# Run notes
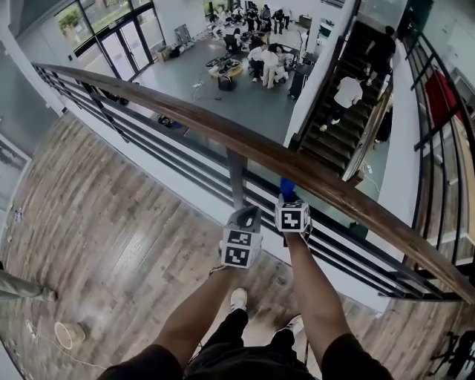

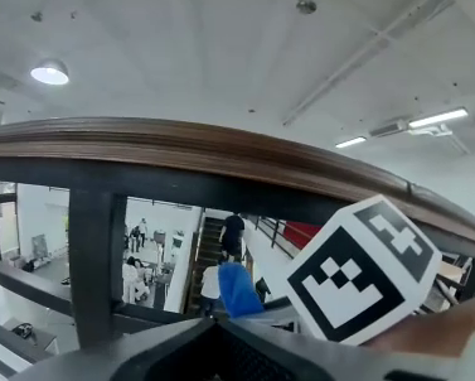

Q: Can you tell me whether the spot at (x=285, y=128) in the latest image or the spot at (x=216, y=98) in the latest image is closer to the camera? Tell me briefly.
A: The spot at (x=216, y=98) in the latest image is closer.
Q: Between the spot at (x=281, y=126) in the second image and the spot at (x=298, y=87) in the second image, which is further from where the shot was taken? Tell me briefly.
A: The spot at (x=281, y=126) in the second image is more distant.
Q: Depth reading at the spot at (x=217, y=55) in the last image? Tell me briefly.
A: The spot at (x=217, y=55) in the last image sits about 11.8 feet away.
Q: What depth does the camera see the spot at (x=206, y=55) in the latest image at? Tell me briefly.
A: Estimated at 11.8 feet.
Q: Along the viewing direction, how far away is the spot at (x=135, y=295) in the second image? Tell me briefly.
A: Close to 14.4 feet.
